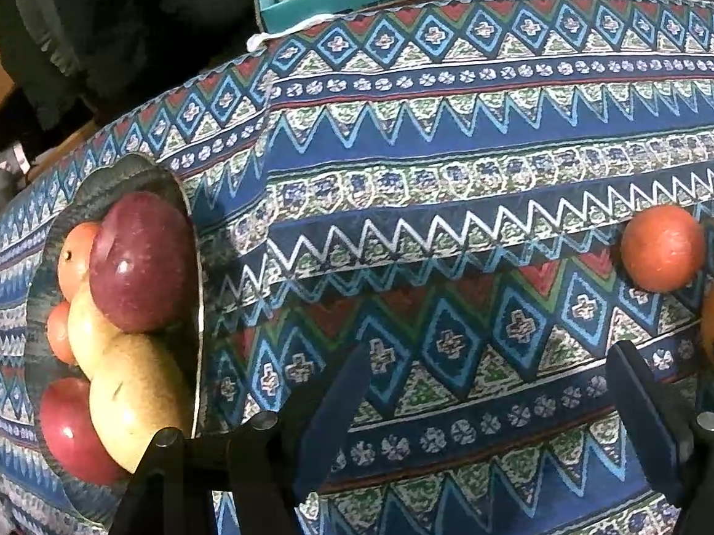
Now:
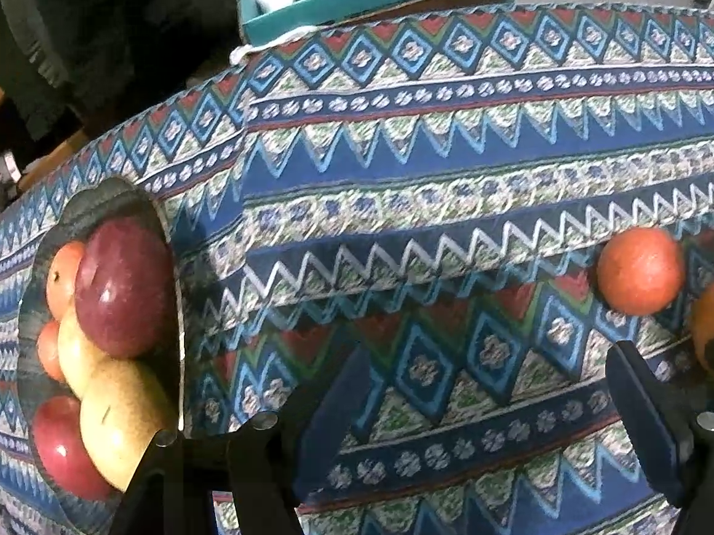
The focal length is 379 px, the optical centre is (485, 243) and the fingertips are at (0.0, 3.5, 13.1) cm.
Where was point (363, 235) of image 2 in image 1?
[390, 209]
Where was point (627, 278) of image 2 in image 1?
[650, 255]
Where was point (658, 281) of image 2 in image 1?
[680, 257]
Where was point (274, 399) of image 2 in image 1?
[296, 373]
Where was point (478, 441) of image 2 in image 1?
[504, 417]
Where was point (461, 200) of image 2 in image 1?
[486, 178]
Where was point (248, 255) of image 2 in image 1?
[271, 229]
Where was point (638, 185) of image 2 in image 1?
[657, 167]
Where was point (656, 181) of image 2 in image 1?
[674, 164]
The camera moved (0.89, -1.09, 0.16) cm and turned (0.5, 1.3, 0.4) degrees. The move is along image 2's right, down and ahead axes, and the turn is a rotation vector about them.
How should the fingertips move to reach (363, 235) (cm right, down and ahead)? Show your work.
Same point in image 1: (390, 209)
Lens distortion: small
Corrected for the turn = (390, 209) rotated by (-0.5, -1.3, -0.4) degrees = (381, 213)
Shift in y = 213 - 235 = -22 px
Pixels from centre = 213 - 243 = -30 px
Depth = (focal length · move down - pixels from centre · move ahead) / shift = (379 · (-1.09) - (-30) · 0.16) / (-22) = (-413.11 - (-4.8)) / (-22) = -408.31 / (-22) = 18.6 cm
Right of the camera ≈ -6.2 cm
Down from the camera ≈ -0.4 cm
Offset = (right, down, depth) - fingertips = (-6.2, -0.4, 18.6) - (0.0, 3.5, 13.1) = (-6.2, -3.9, 5.5) cm
If I closed now, would that point be between the fingertips? no
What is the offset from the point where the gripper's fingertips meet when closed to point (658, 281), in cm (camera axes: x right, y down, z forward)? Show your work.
Same point in image 1: (680, 257)
Lens distortion: too large to triangulate
Estimated depth ≈ 16.9 cm
Right of the camera ≈ 8.3 cm
Down from the camera ≈ 1.8 cm
Offset = (right, down, depth) - fingertips = (8.3, 1.8, 16.9) - (0.0, 3.5, 13.1) = (8.3, -1.7, 3.8) cm
If I closed now, would that point be between the fingertips? no
